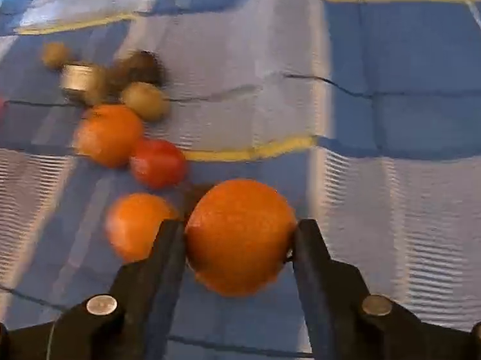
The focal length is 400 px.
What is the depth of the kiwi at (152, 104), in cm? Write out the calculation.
Actual size ≈ 3.2 cm
Edges: (129, 86), (165, 115)
Size in pixels = sqrt((165 - 129)^2 + (115 - 86)^2) = 46 px
Depth = focal length * actual size / size in pixels = 400 * 3.2 / 46 = 27.8 cm
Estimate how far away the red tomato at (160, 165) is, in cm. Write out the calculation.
Actual size ≈ 3.4 cm
Edges: (132, 152), (184, 177)
Size in pixels = sqrt((184 - 132)^2 + (177 - 152)^2) = 58 px
Depth = focal length * actual size / size in pixels = 400 * 3.4 / 58 = 23.4 cm
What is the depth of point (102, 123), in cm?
23.1
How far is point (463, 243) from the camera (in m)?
0.16
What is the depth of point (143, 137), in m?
0.24
